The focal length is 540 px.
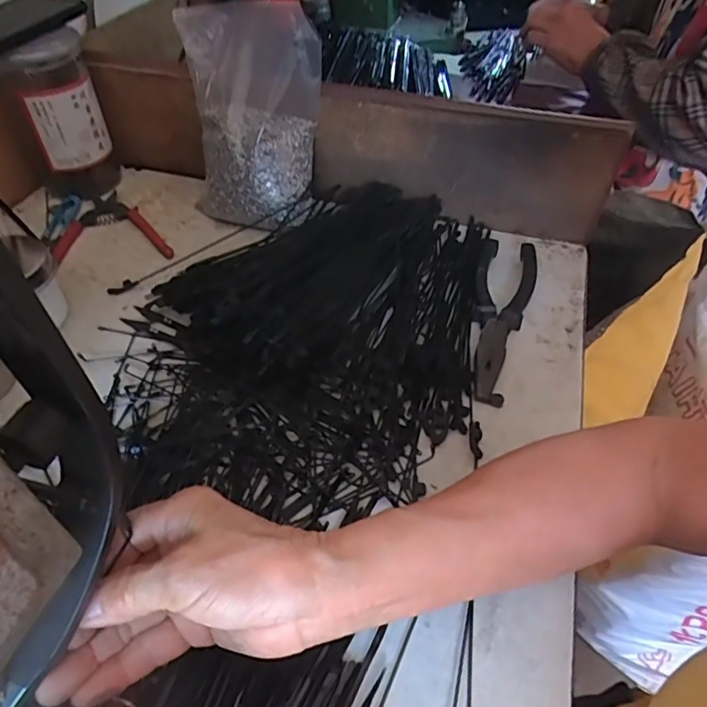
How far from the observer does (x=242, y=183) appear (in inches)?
20.72

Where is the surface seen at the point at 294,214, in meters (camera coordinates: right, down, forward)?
(-0.059, -0.138, 0.540)

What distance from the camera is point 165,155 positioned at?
628mm

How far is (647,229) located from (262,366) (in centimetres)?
48.6

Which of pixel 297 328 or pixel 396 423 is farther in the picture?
pixel 297 328

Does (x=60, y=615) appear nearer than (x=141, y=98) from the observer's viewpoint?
Yes

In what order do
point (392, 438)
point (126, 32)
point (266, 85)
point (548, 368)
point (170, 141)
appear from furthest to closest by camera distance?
point (126, 32) → point (170, 141) → point (266, 85) → point (548, 368) → point (392, 438)

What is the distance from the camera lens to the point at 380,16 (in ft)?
3.10

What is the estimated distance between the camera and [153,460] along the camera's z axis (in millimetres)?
361

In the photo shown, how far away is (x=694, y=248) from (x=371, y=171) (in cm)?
33.2

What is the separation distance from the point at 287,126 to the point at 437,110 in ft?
0.47

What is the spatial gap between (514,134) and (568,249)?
12.2 centimetres

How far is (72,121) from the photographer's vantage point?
0.55 metres

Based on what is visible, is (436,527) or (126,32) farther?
(126,32)

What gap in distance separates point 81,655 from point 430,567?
0.16 m

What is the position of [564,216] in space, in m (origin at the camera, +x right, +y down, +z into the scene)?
(0.206, -0.135, 0.533)

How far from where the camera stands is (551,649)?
295 mm

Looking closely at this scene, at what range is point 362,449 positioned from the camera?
37.4 centimetres

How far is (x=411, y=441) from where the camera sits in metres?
0.38

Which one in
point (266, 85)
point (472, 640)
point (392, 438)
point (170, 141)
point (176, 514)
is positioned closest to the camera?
point (176, 514)

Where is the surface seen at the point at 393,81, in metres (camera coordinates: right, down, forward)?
(0.061, -0.413, 0.825)

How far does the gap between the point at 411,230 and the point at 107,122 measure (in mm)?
374

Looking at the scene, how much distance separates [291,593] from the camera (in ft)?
0.73
